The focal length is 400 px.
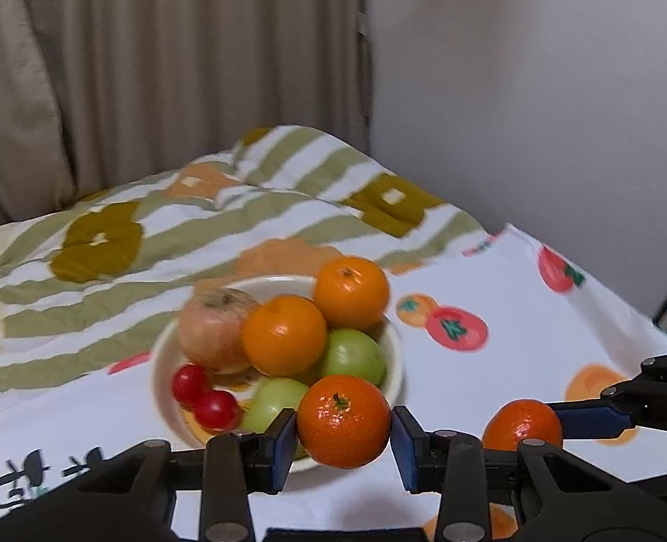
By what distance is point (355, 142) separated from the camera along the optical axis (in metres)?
1.488

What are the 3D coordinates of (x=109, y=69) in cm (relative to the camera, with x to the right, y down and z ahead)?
(-67.4, -63.6, 97.6)

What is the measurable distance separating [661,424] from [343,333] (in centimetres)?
21.9

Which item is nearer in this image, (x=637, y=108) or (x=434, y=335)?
(x=434, y=335)

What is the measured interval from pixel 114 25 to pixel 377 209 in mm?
967

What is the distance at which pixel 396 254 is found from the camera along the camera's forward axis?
77.3 centimetres

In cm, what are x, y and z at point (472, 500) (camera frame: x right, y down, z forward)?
(2.8, 4.4, 6.7)

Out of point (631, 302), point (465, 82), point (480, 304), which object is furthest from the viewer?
point (465, 82)

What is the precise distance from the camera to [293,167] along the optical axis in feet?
3.536

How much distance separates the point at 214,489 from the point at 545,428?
13.6 cm

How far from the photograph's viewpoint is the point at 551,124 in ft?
2.594

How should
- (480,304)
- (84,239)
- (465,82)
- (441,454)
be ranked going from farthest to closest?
1. (465,82)
2. (84,239)
3. (480,304)
4. (441,454)

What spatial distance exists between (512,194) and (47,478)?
1.087 m

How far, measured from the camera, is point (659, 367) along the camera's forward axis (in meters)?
0.132

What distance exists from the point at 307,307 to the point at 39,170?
1.088 metres

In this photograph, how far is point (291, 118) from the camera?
1.394m

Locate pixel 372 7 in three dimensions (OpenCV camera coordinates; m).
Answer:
(0.126, -0.929, 1.181)

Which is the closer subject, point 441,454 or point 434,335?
point 441,454

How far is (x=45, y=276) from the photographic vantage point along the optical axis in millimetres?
760

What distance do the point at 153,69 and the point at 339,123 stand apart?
70.8cm

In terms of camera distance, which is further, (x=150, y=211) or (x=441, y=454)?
(x=150, y=211)

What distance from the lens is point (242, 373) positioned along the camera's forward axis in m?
0.323

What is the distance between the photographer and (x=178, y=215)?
83.0cm
